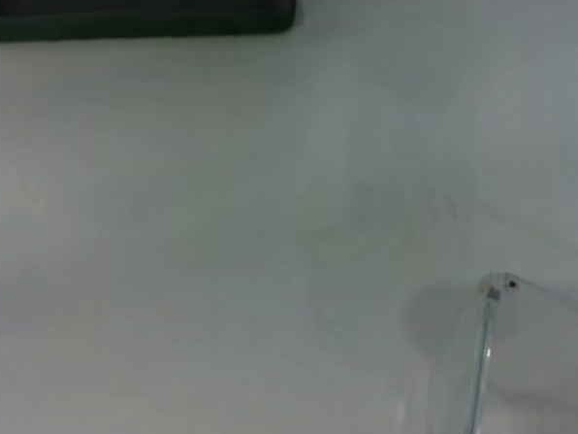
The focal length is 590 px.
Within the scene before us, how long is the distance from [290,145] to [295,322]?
9.2cm

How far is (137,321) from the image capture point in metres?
0.26

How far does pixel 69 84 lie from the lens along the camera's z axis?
303 mm

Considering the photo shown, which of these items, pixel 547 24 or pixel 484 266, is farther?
pixel 547 24

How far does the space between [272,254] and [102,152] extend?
0.319 feet

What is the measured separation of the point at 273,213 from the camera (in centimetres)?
28.6

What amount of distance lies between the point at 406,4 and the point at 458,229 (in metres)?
0.14

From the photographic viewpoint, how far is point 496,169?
306 millimetres

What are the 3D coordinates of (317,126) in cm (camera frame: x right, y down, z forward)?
(1.5, -4.7, 30.6)

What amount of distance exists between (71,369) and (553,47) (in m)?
0.31

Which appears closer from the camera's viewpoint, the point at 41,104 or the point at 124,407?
the point at 124,407

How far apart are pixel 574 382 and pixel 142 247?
0.680 feet

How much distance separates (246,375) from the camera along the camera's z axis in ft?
0.84

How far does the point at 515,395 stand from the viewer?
0.857ft

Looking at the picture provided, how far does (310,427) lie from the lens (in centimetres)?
25.1

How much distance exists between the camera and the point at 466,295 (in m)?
0.28

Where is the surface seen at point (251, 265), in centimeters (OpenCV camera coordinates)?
(-1.8, 2.3, 27.5)

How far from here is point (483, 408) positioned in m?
0.26

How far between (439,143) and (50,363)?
21.4 centimetres

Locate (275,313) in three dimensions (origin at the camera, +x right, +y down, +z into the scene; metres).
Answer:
(-0.006, 0.044, 0.268)

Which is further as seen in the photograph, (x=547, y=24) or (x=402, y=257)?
(x=547, y=24)
